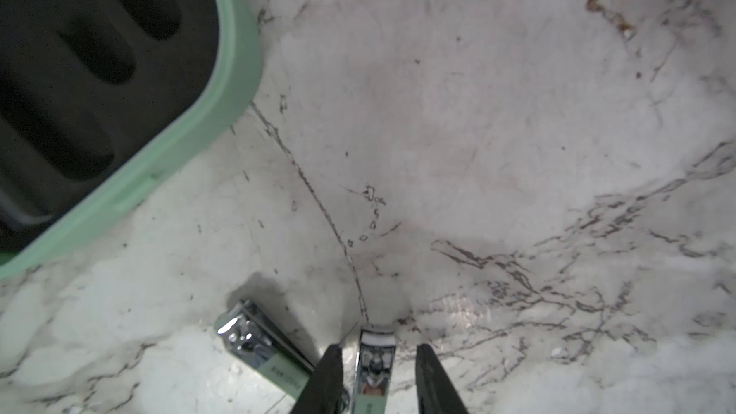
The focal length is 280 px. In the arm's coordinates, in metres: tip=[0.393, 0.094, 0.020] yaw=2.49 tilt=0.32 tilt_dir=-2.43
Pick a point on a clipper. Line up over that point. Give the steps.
Clipper: at (371, 394)
Where the gripper would land: (383, 365)
Error right in the picture ~ -0.004 m
Error up in the picture ~ -0.011 m
Picture right, in the arm's axes = (cos(yaw), sin(yaw)) = (cos(2.49), sin(2.49)) = (-0.795, 0.606)
Picture up, in the arm's axes = (-sin(yaw), cos(yaw)) = (-0.606, -0.795)
Move = error right * picture right + error up * picture up = -0.004 * (-0.795, 0.606) + (-0.011) * (-0.606, -0.795) = (0.010, 0.006) m
Goal = tip + move = (0.393, 0.094) + (0.010, 0.006) = (0.403, 0.100) m
Length of the move = sqrt(0.010**2 + 0.006**2) = 0.012 m
Already lined up (within 0.02 m)? 0.012 < 0.02, so yes
